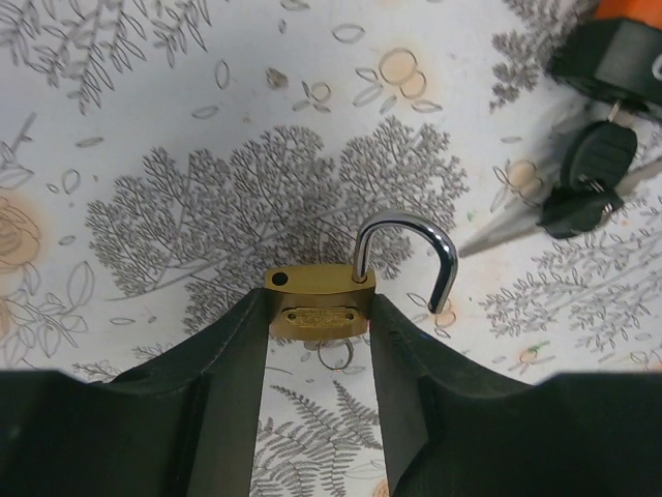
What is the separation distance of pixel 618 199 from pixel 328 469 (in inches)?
7.29

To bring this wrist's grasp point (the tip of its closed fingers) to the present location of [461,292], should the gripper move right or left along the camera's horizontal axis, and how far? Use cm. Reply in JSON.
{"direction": "right", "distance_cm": 5.9}

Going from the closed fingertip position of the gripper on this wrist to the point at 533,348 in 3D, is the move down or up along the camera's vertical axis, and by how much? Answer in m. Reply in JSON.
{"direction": "down", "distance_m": 0.027}

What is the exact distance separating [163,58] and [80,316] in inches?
3.96

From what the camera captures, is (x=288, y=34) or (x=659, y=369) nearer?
(x=288, y=34)

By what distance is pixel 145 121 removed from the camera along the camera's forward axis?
0.400 ft

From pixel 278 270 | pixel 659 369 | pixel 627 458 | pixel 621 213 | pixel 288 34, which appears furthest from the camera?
pixel 659 369

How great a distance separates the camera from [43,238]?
13.7 cm

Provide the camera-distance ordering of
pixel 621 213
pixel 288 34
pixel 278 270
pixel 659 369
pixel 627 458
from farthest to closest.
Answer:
pixel 659 369
pixel 621 213
pixel 278 270
pixel 288 34
pixel 627 458

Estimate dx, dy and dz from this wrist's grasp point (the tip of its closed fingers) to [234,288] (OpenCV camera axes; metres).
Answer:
(-0.032, -0.004, 0.005)

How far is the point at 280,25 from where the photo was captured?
11.3cm

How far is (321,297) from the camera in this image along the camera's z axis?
13.2 cm

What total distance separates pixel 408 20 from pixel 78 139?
0.105 metres

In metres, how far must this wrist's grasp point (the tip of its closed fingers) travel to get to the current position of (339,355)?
0.040

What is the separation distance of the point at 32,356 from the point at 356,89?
0.527 feet

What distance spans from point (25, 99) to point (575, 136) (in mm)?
175

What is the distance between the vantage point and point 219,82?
119mm

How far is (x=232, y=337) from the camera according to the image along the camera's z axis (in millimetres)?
91

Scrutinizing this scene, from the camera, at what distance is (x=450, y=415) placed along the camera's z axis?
32 mm

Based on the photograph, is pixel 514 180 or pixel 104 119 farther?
pixel 514 180

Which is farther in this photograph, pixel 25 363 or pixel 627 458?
pixel 25 363

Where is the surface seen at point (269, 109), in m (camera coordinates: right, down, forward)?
(-0.016, -0.044, 0.124)

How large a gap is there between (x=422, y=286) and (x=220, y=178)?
0.088 metres

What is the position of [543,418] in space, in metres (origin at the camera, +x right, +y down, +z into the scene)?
(0.017, 0.013, 0.032)

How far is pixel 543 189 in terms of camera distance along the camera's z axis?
0.148m

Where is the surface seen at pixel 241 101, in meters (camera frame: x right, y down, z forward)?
(-0.025, -0.045, 0.122)

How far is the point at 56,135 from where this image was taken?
121mm
